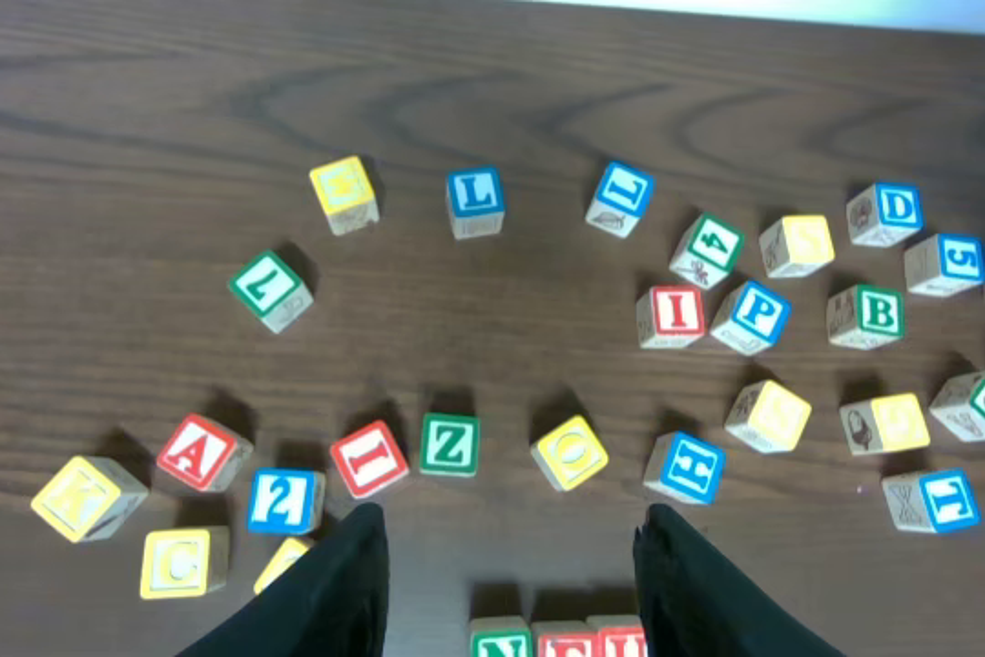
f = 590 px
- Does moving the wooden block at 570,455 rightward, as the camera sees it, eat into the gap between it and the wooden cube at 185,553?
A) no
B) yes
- A
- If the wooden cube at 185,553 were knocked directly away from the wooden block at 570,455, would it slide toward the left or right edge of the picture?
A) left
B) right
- A
